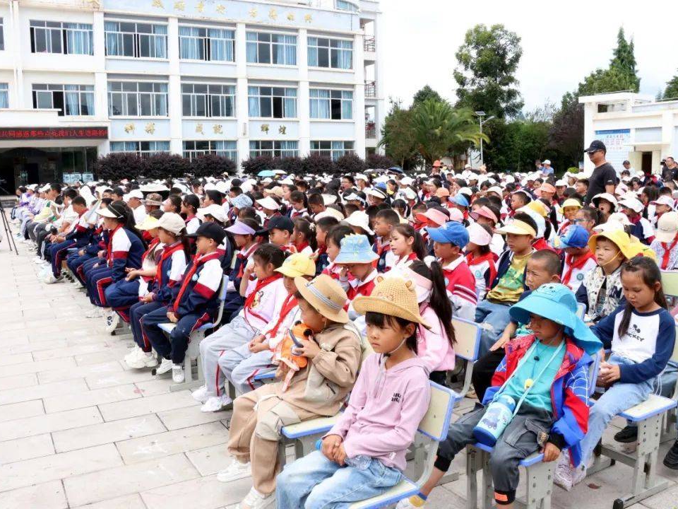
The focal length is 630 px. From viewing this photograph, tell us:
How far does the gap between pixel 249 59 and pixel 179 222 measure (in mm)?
32994

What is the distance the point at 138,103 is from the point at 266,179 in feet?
65.3

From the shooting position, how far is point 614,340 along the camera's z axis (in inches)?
160

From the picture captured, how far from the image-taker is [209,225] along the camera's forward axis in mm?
5635

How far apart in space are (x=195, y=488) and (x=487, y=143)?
46506mm

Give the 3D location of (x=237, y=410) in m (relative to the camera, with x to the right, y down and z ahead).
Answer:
(-0.62, 0.95, 3.84)

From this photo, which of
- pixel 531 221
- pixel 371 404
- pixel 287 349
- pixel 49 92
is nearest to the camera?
pixel 371 404

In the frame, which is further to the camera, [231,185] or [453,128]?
[453,128]

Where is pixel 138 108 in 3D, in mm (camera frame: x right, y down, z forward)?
(-11083, -8043, 34543)

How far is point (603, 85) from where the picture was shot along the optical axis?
49.7 m

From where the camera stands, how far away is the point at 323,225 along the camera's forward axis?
681 cm

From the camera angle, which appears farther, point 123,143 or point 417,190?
point 123,143

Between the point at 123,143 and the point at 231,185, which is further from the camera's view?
the point at 123,143

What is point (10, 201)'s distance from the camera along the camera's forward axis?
3200 centimetres

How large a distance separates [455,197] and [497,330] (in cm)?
530

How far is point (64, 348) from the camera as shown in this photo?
7195 mm

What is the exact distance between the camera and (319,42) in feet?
128

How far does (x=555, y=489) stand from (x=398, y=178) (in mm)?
13284

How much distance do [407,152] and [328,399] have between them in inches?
1468

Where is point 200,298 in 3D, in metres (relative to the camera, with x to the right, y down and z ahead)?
(-1.22, 0.39, 5.51)

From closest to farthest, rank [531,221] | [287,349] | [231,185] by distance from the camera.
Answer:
1. [287,349]
2. [531,221]
3. [231,185]

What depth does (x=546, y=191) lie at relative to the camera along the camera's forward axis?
1043cm

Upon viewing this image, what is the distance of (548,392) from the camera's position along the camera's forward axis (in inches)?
129
